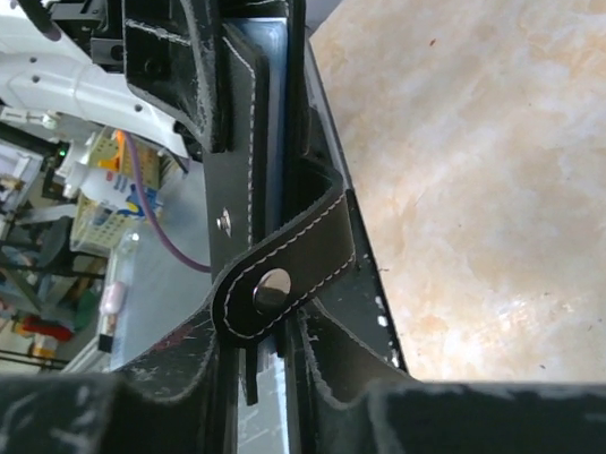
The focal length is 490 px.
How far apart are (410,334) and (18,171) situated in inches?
128.76

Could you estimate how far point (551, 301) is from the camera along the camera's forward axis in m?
0.29

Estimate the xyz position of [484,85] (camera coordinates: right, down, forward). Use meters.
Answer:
(0.145, -0.114, 0.395)

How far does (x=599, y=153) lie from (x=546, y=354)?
0.13 metres

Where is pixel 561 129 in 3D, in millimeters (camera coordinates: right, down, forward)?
(171, -65, 329)

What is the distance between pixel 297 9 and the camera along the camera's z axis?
111mm

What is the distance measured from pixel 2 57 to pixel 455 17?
16.39 inches

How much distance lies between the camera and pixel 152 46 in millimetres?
171

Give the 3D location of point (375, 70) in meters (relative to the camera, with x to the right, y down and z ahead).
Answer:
(0.077, -0.167, 0.522)

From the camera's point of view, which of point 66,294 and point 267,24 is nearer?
point 267,24

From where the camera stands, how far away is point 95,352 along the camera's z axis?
30.29 inches

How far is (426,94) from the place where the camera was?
44.4cm

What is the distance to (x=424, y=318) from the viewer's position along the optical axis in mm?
357

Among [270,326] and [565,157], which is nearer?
[270,326]

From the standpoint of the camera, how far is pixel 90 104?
0.44 m

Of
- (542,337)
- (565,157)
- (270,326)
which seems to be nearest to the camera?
(270,326)

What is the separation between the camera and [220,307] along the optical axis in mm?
98

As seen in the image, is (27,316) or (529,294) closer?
(529,294)

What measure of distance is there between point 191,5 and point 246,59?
29 millimetres

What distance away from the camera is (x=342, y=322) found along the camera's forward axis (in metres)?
0.41

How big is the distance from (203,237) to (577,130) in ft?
1.59

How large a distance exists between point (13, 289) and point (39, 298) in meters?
0.19

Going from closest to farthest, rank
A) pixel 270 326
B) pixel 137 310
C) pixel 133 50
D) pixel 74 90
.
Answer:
1. pixel 270 326
2. pixel 133 50
3. pixel 74 90
4. pixel 137 310
